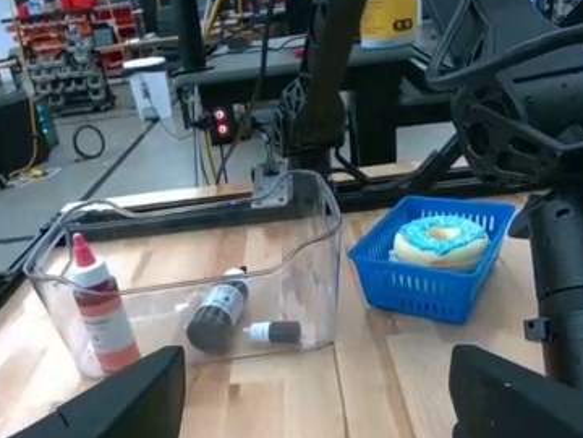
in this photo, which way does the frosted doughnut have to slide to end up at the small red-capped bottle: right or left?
left

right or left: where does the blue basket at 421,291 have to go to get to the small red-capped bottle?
left

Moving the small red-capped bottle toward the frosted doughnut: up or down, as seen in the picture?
up

